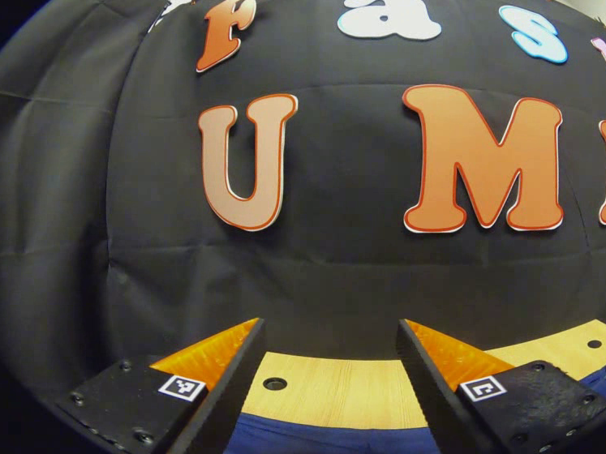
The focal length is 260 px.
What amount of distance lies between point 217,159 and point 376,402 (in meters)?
0.72

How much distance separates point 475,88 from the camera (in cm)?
36.5

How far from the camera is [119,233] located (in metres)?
0.59

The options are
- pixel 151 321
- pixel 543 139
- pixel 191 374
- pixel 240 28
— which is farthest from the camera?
pixel 151 321

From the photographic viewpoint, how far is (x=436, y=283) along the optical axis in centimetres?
47.4

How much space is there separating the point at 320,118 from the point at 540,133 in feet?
1.55

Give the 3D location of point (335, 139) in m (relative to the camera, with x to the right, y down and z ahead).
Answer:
(0.059, -0.191, 0.468)

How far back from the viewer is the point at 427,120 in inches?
16.01

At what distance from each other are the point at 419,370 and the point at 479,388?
0.139 ft

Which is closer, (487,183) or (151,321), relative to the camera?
(487,183)

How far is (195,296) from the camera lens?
2.180 ft

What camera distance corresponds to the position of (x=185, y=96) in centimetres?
55.4

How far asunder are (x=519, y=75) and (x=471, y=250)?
1.518 ft

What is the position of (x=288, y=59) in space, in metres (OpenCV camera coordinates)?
(-0.045, -0.413, 0.459)

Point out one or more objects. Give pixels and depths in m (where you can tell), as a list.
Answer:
- blue jeans [333,447]
- table [341,390]: 0.494 m

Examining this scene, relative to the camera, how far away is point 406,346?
123 mm

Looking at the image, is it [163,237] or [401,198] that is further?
[163,237]

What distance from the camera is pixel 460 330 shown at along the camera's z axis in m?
0.48
